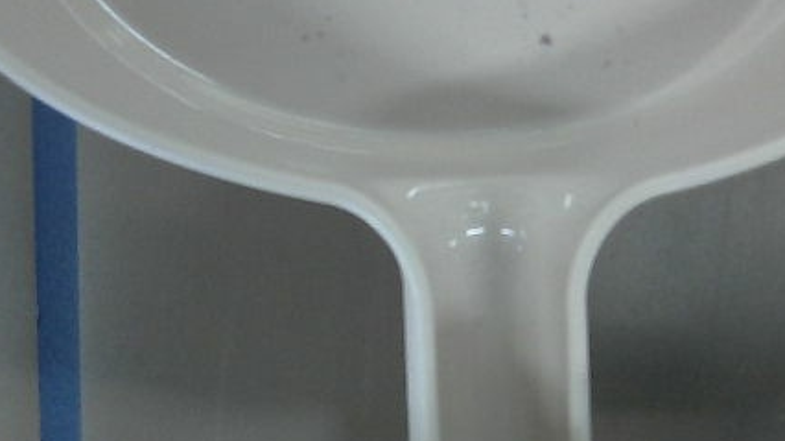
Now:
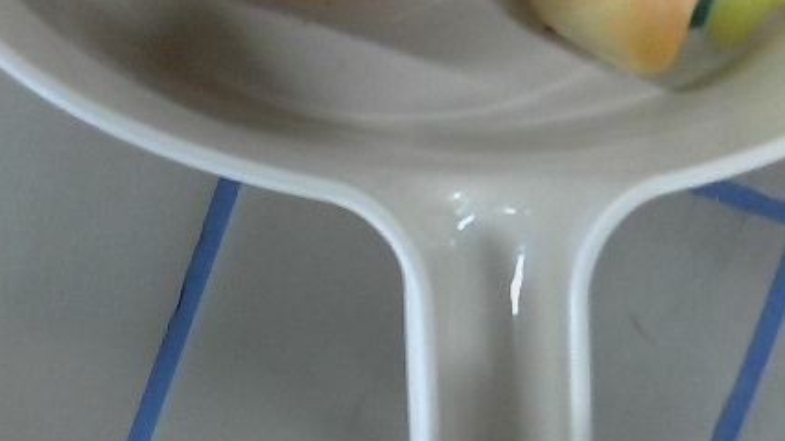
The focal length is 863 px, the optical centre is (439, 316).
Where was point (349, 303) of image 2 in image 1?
out of view
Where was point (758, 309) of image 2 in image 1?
out of view
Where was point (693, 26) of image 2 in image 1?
out of view
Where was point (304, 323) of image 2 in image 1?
out of view
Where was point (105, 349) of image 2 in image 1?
out of view
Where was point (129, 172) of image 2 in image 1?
out of view
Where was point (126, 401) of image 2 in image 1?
out of view
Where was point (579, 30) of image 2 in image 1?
out of view
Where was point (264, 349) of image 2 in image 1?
out of view
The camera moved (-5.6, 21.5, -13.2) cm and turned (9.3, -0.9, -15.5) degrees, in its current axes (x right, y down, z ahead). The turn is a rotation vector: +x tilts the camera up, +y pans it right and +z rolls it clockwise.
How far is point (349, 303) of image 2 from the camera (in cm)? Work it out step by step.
In image 1: out of view, so can't triangulate
Estimated depth ≈ 34.8 cm
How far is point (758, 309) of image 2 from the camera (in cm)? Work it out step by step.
In image 1: out of view, so can't triangulate
Estimated depth ≈ 35.1 cm
